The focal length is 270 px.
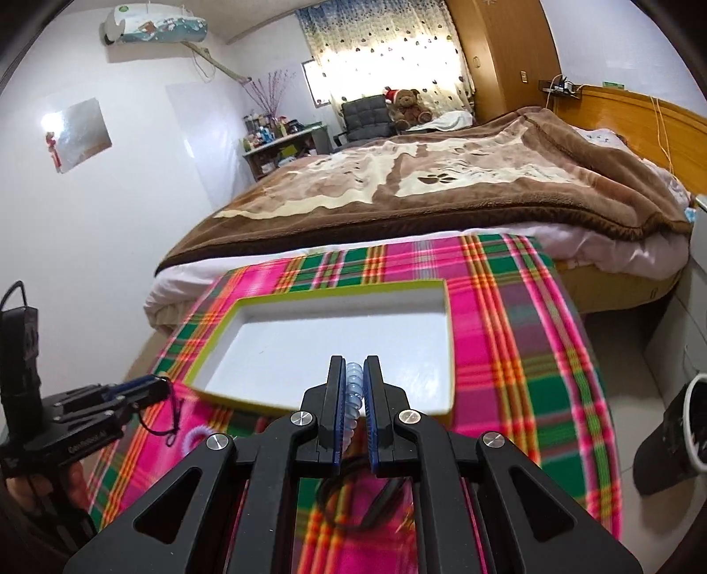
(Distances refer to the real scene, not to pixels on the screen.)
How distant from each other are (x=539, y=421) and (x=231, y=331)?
36.5 centimetres

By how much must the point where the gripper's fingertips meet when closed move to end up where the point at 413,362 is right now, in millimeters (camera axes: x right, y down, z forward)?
(57, 25, 117)

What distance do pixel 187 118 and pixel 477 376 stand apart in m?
2.314

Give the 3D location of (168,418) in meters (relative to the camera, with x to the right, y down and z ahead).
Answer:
(-0.229, 0.153, 0.258)

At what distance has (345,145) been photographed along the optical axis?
2.058 metres

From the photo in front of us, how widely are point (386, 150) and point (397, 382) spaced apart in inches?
54.07

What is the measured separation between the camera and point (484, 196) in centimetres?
57.1

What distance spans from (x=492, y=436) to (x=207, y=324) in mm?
430

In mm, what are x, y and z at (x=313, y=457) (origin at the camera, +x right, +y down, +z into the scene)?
(-10, 43, 63)

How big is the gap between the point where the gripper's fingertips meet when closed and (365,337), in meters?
0.158

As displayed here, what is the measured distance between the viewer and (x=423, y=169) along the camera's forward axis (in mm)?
913

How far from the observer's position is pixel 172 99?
126.0cm

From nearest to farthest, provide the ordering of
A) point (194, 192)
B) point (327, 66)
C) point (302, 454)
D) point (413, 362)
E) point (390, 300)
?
point (302, 454), point (413, 362), point (390, 300), point (194, 192), point (327, 66)

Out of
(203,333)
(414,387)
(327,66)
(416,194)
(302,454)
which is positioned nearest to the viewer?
(302,454)

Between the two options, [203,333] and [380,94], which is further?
[380,94]

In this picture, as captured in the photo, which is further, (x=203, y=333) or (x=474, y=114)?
(x=474, y=114)

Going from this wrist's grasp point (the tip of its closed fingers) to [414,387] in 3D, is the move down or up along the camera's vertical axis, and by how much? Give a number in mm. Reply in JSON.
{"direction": "down", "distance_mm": 43}

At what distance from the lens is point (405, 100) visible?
1907 millimetres

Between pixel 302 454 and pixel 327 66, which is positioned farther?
pixel 327 66

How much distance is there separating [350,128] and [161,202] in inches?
68.79

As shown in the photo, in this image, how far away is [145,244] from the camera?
1.238 m

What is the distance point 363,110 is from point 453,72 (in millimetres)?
935

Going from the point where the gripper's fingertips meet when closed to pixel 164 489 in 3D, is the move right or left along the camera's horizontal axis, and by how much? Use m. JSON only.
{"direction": "left", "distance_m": 0.045}

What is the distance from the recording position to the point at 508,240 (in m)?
0.337

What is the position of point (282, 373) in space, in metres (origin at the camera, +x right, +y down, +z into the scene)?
(-0.074, 0.082, 0.276)

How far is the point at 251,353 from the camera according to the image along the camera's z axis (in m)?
0.313

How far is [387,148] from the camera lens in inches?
53.01
